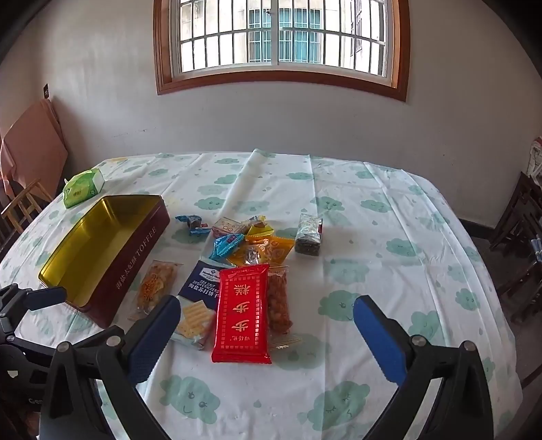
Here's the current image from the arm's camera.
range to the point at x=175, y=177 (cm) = 49.9
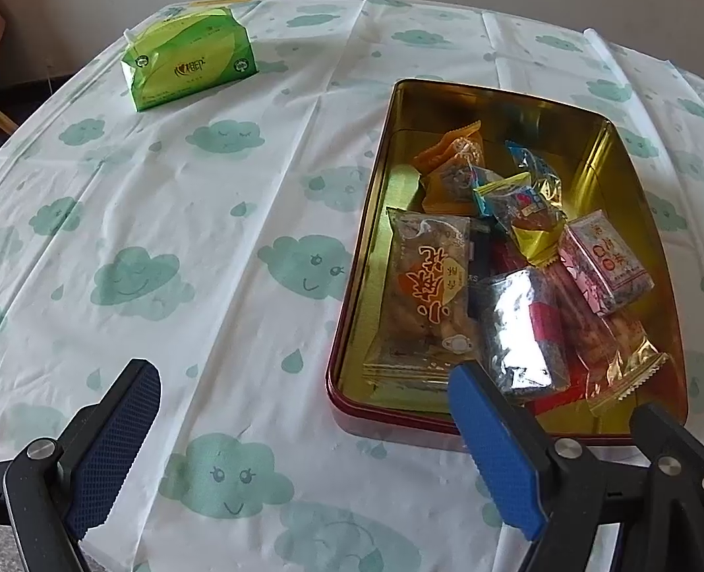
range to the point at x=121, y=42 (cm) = 48.3
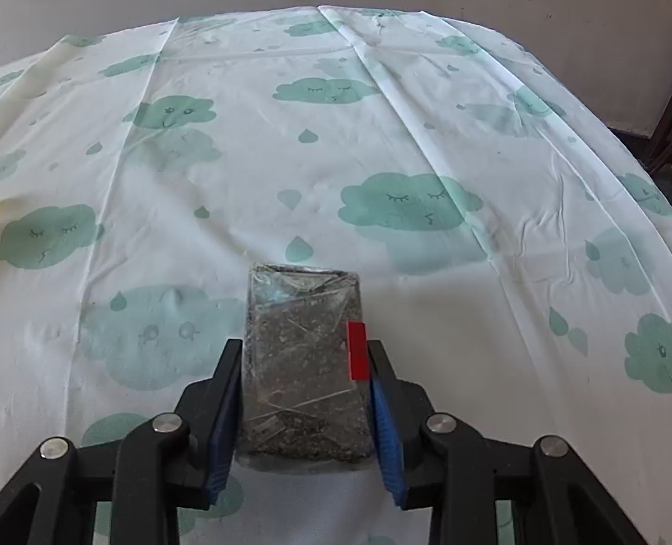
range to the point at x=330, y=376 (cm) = 10.1
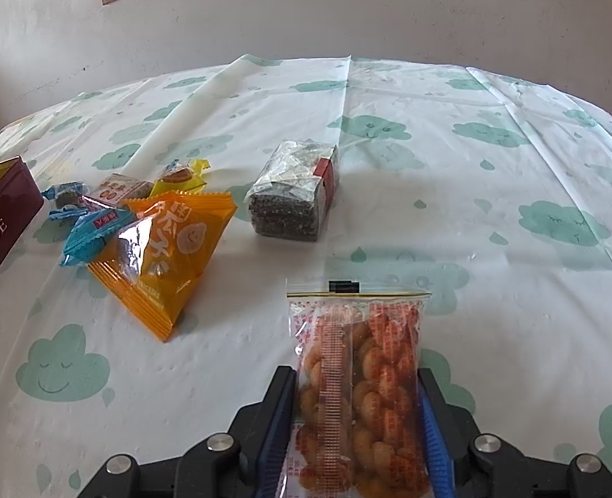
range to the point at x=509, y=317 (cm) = 13.8
